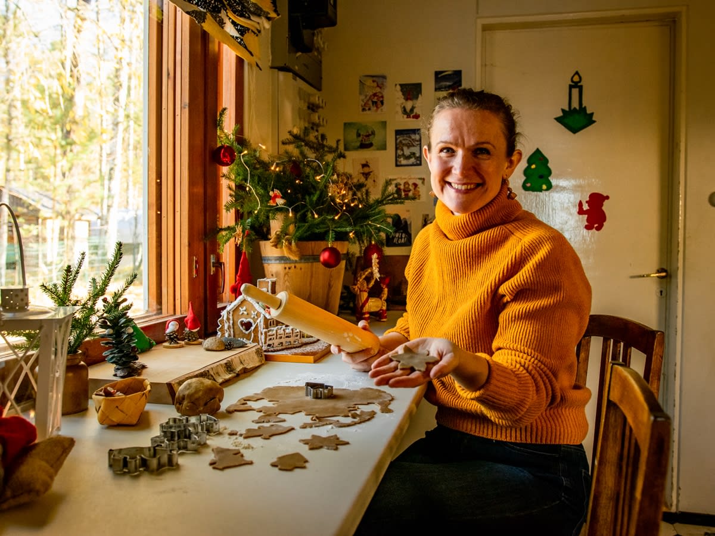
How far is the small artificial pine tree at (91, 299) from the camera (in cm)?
103.3
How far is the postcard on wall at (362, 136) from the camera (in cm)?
287.3
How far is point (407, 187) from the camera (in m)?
2.830
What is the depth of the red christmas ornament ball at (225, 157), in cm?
176.5
